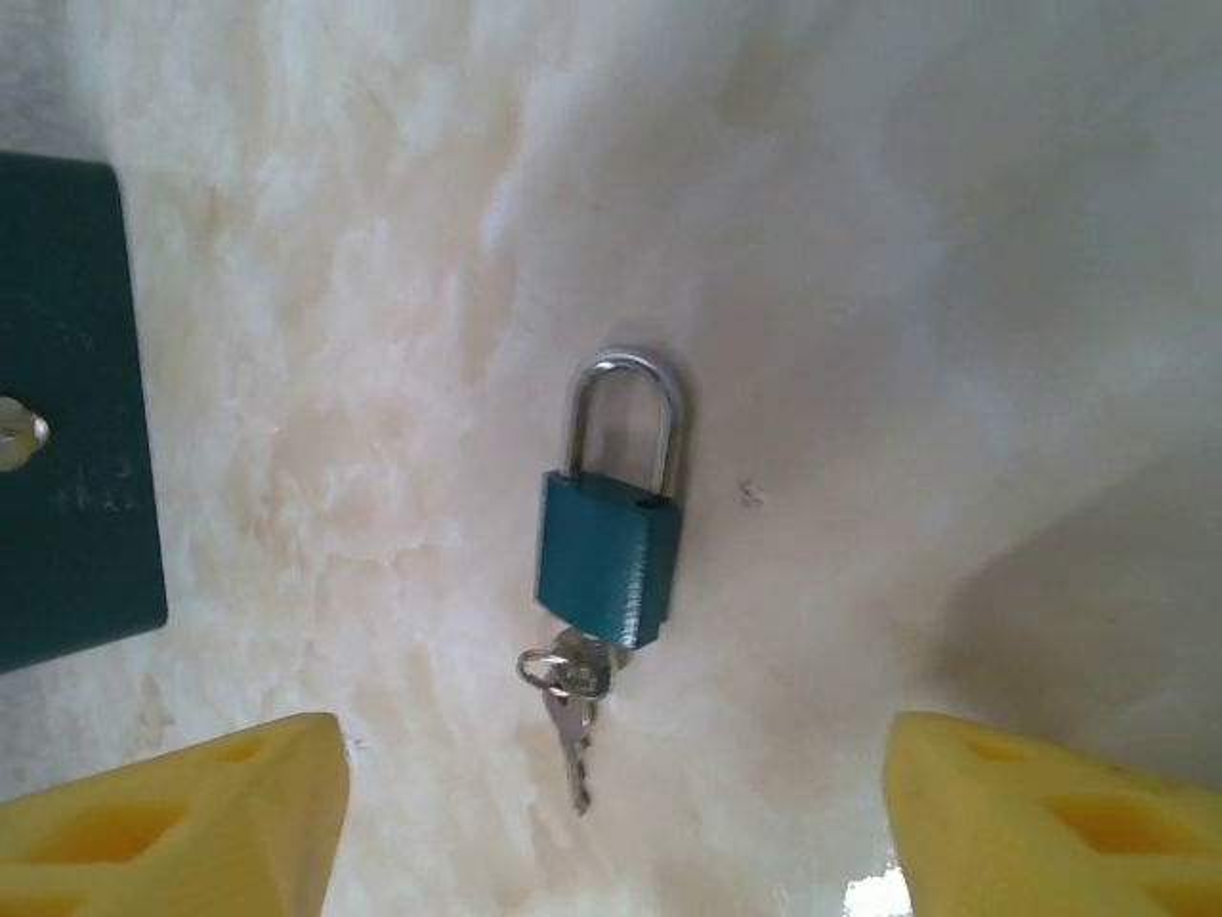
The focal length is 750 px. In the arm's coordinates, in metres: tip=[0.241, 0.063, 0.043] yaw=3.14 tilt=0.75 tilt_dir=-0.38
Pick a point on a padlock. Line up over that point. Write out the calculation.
Padlock: at (608, 533)
Where the gripper would land: (757, 656)
Error right in the image: about -0.022 m
Error up in the image: about 0.019 m
Image right, in the arm's axes = (cos(yaw), sin(yaw)) = (cos(3.14), sin(3.14)) = (-1.000, 0.002)
Image up, in the arm's axes = (-sin(yaw), cos(yaw)) = (-0.002, -1.000)
Move = error right * image right + error up * image up = -0.022 * (-1.000, 0.002) + 0.019 * (-0.002, -1.000) = (0.022, -0.019) m
Goal = tip + move = (0.241, 0.063) + (0.022, -0.019) = (0.263, 0.044) m
Distance to move = sqrt(0.022^2 + (-0.019)^2) = 0.029 m
Lined up to begin with (within 0.02 m)? 0.029 >= 0.02, so no
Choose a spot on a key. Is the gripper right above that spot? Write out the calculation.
Key: at (569, 711)
Where the gripper would land: (757, 656)
Error right in the image: about -0.040 m
Error up in the image: about -0.024 m
Image right, in the arm's axes = (cos(yaw), sin(yaw)) = (cos(3.14), sin(3.14)) = (-1.000, 0.002)
Image up, in the arm's axes = (-sin(yaw), cos(yaw)) = (-0.002, -1.000)
Move = error right * image right + error up * image up = -0.040 * (-1.000, 0.002) + (-0.024) * (-0.002, -1.000) = (0.040, 0.024) m
Goal = tip + move = (0.241, 0.063) + (0.040, 0.024) = (0.281, 0.087) m
Distance to move = sqrt(0.040^2 + 0.024^2) = 0.047 m
Lined up (within 0.02 m)? 0.047 >= 0.02, so no
